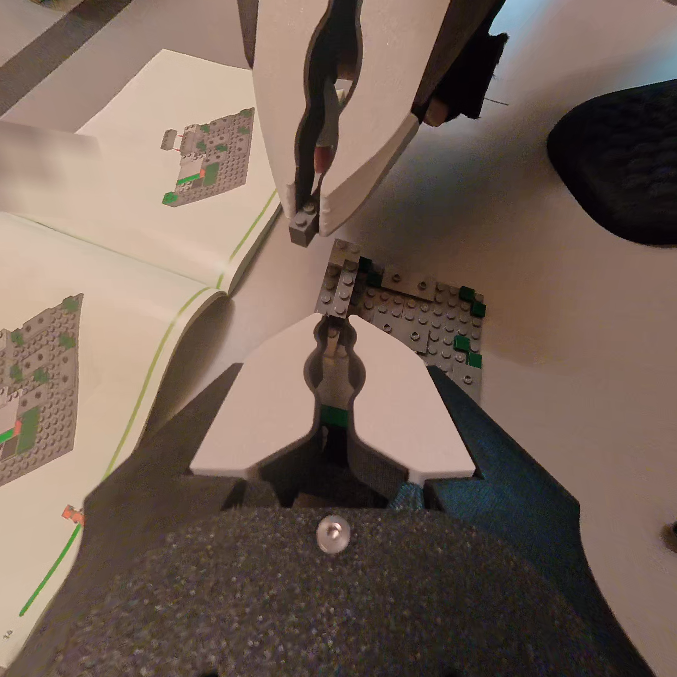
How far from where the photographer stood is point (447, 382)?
8.9 centimetres

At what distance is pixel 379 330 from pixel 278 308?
3.28 inches

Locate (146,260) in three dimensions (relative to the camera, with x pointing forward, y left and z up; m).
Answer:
(0.184, 0.125, 0.050)

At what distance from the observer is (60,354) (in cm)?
15.2

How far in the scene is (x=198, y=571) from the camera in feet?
0.145

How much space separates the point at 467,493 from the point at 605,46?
419 millimetres

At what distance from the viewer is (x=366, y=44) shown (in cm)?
9.2

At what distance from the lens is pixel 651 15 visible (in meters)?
0.274

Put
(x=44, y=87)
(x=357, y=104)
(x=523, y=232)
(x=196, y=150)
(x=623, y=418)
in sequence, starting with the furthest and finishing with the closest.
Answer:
1. (x=44, y=87)
2. (x=196, y=150)
3. (x=523, y=232)
4. (x=623, y=418)
5. (x=357, y=104)

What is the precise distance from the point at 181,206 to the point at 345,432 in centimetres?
18.9

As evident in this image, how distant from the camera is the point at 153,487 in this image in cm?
5.9

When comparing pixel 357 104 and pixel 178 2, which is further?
pixel 178 2

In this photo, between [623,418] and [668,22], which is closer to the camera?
[623,418]

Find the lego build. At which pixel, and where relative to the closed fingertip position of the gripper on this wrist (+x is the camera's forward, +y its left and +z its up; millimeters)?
(421, 315), offset (26, -51, 5)

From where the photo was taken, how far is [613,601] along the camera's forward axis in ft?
0.418

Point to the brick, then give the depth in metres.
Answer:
(303, 229), 0.119 metres

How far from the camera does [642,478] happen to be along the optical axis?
0.144m

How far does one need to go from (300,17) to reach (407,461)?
0.142 m

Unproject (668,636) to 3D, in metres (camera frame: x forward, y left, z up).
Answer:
(0.123, -0.143, -0.129)
